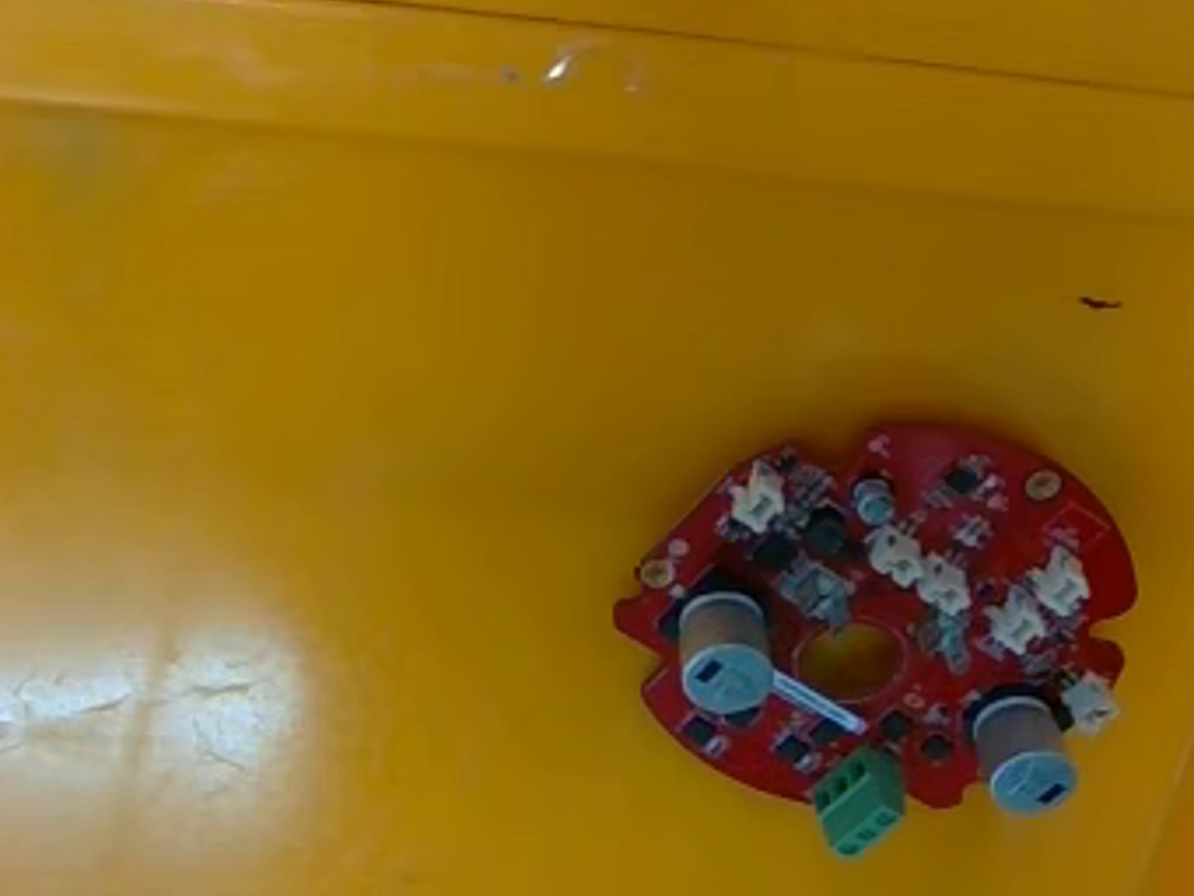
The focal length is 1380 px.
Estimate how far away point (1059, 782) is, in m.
0.25
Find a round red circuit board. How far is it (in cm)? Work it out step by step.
Pixel: (971, 565)
Edges: (625, 600), (1094, 624)
Size in the image = √((1094 − 625)² + (624 − 600)²) = 470 px
True size ≈ 8.6 cm
Depth = focal length × true size ÷ size in the image = 1380 × 8.6 ÷ 470 = 25.3 cm
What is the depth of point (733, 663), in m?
0.24
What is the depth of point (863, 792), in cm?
26.4
